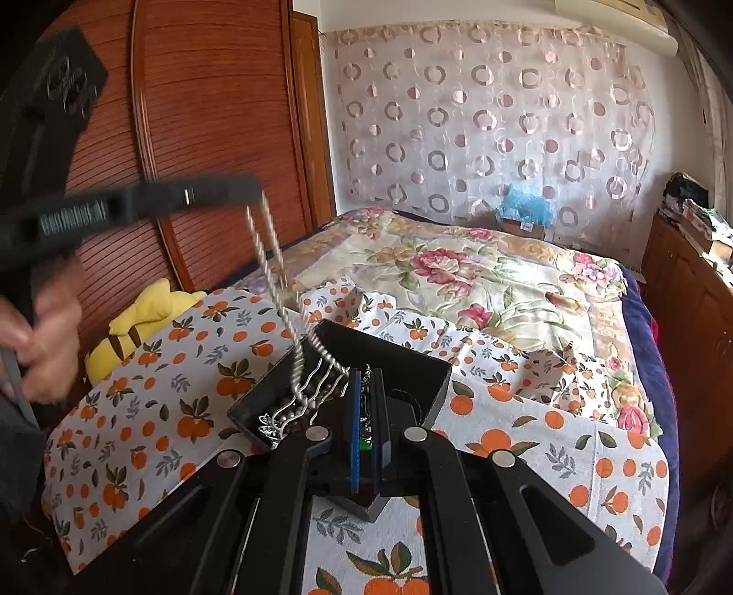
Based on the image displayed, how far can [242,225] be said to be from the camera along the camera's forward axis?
100.6 centimetres

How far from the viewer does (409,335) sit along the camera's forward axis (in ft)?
2.282

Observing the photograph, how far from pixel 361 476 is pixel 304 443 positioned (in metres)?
0.019

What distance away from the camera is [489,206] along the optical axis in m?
1.716

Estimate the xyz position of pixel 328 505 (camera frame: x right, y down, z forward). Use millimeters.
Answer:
(-27, 150, 176)

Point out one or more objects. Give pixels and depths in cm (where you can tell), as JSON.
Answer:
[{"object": "black tray", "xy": [414, 366], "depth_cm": 22.5}, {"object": "yellow plush toy", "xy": [146, 315], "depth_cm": 53.9}, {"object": "floral quilt", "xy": [481, 274], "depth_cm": 93.9}, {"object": "bead necklace", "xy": [287, 320]}, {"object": "orange-print cloth", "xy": [549, 439], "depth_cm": 19.0}, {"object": "wooden wardrobe", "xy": [205, 115], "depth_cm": 68.4}]

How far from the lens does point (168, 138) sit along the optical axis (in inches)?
23.86

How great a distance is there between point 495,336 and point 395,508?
0.607 m

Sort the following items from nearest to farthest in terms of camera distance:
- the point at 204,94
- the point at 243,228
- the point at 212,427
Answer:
the point at 212,427, the point at 204,94, the point at 243,228

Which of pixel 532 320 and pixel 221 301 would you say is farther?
pixel 532 320

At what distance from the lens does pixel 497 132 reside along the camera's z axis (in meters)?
1.391

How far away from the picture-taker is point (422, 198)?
6.325ft

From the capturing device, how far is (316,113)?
174.1 cm

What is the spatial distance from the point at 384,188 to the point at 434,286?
4.653 ft

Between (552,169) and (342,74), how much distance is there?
162.6cm

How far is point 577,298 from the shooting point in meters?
0.781

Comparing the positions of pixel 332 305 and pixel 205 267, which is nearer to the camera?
pixel 332 305

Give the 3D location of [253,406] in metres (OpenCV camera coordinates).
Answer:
(-0.090, 0.079, 0.205)
